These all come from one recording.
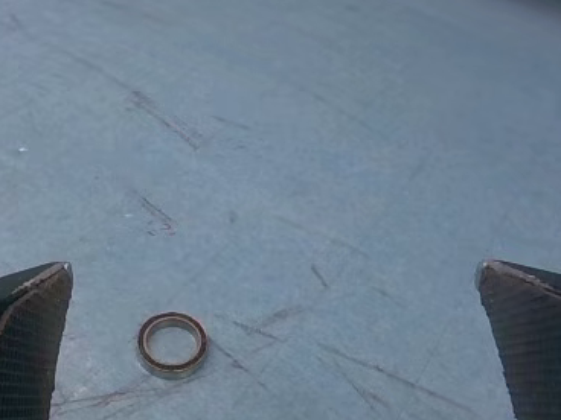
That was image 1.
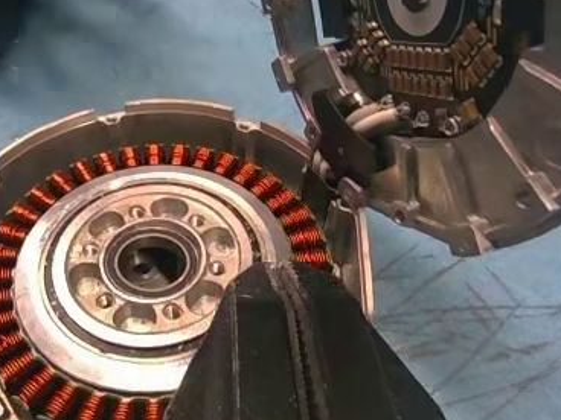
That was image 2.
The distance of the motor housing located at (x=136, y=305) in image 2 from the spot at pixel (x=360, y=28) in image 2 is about 0.075 m.
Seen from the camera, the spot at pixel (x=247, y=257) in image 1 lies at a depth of 0.206 m.
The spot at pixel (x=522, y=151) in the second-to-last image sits 0.279 m from the camera.
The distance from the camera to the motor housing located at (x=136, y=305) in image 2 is 0.125 m.
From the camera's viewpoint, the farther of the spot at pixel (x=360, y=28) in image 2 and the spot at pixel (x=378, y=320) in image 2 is the spot at pixel (x=378, y=320) in image 2.
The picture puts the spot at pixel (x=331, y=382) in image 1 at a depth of 0.178 m.
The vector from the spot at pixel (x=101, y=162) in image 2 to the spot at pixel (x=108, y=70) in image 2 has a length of 0.076 m.
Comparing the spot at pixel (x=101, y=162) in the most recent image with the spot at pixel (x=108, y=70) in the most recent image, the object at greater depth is the spot at pixel (x=108, y=70) in the most recent image.
